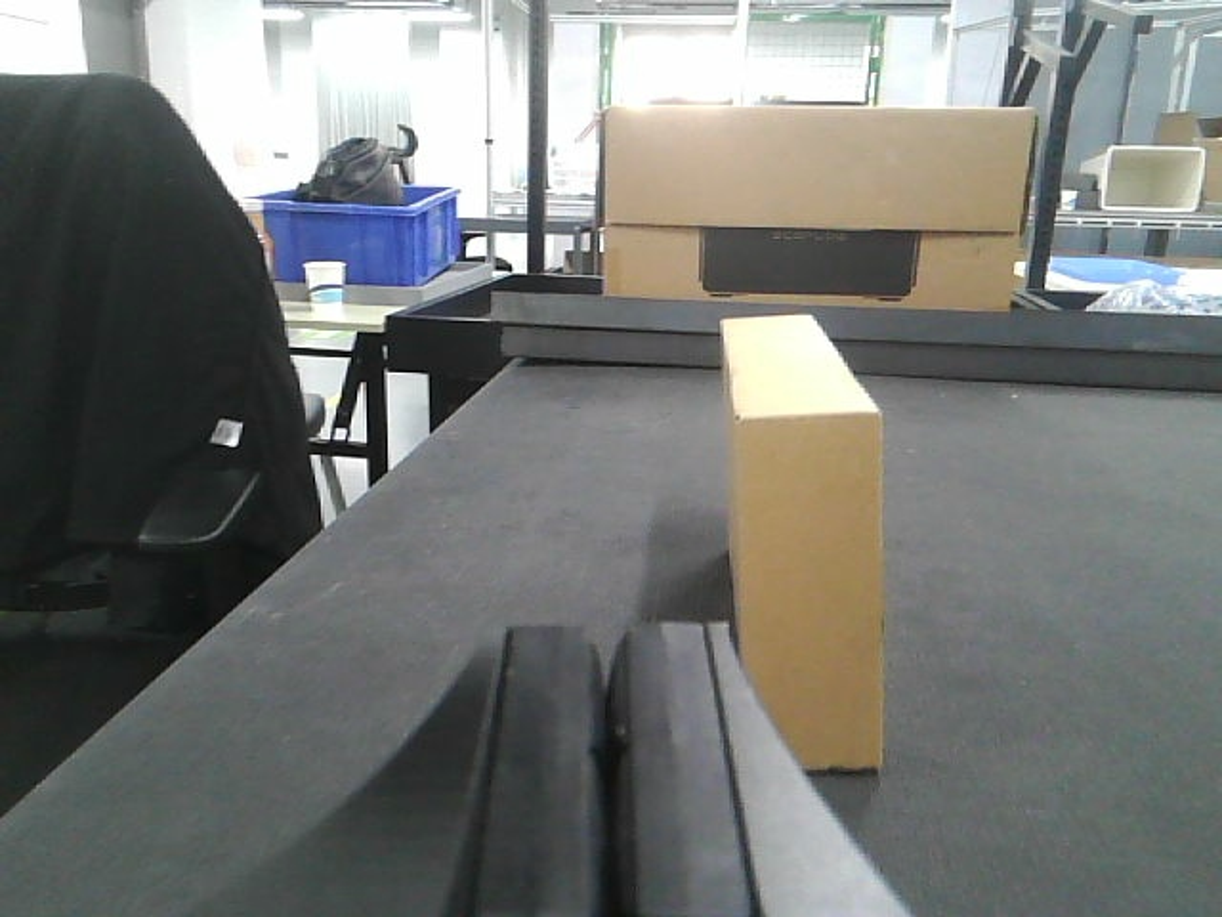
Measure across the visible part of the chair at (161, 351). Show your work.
True size ≈ 62.2 cm
Opposite edges: (161, 94), (161, 635)
Size in the image = 635 - 94 = 541 px
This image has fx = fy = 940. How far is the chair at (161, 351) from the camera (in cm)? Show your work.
Depth = focal length × true size / size in the image = 940 × 62.2 / 541 = 108.1 cm
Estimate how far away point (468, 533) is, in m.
0.631
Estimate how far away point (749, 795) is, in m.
0.080
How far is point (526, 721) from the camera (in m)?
0.089
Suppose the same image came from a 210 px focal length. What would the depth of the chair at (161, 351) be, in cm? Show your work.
Depth = focal length × true size / size in the image = 210 × 62.2 / 541 = 24.1 cm
